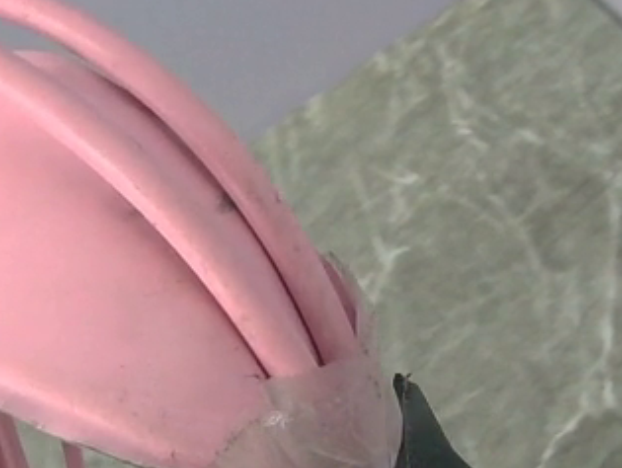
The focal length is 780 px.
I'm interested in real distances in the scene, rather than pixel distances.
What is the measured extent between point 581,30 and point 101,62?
595 mm

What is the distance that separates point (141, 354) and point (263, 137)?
2.130 ft

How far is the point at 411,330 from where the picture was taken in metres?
0.554

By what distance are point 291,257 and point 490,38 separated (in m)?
0.612

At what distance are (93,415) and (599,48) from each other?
606 millimetres

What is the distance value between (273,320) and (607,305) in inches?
18.09

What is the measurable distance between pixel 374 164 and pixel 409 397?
52.5 centimetres

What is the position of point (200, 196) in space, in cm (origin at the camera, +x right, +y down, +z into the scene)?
(-1.2, -0.4, 9.0)

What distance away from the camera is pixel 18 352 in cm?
8.1

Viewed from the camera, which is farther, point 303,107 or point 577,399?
point 303,107

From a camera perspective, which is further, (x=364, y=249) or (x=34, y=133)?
(x=364, y=249)

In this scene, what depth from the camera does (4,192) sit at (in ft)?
0.299

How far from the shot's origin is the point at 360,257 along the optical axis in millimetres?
607

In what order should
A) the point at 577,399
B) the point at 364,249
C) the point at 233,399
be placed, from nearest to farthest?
the point at 233,399 < the point at 577,399 < the point at 364,249

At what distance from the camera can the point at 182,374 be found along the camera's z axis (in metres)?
0.081

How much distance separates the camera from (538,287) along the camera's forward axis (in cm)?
52.6

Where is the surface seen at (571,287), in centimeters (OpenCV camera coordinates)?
(17.8, 3.6, 51.4)

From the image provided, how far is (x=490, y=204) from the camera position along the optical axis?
0.578 meters

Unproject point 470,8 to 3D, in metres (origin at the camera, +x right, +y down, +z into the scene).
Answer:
(0.141, -0.196, 0.687)

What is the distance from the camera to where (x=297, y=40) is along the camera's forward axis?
680 millimetres

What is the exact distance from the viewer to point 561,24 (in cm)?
63.3

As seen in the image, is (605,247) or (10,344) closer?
(10,344)

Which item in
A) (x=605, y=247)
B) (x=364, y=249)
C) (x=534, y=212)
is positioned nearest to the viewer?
(x=605, y=247)
